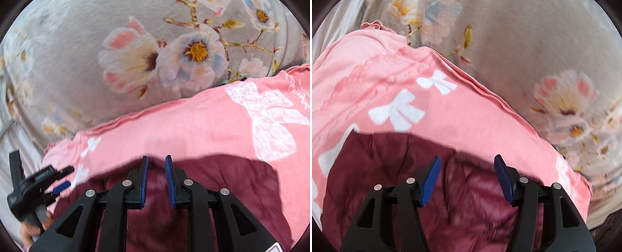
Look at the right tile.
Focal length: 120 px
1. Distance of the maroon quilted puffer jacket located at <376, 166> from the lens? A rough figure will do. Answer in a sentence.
Looking through the camera, the maroon quilted puffer jacket located at <376, 166> is about 13 centimetres away.
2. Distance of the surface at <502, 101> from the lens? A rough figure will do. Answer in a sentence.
Looking through the camera, the surface at <502, 101> is about 36 centimetres away.
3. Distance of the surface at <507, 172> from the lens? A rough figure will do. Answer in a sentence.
Looking through the camera, the surface at <507, 172> is about 9 centimetres away.
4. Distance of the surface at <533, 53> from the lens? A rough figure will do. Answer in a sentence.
Looking through the camera, the surface at <533, 53> is about 21 centimetres away.
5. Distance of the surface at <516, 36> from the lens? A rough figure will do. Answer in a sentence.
Looking through the camera, the surface at <516, 36> is about 20 centimetres away.
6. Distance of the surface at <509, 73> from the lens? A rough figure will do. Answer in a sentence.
Looking through the camera, the surface at <509, 73> is about 28 centimetres away.
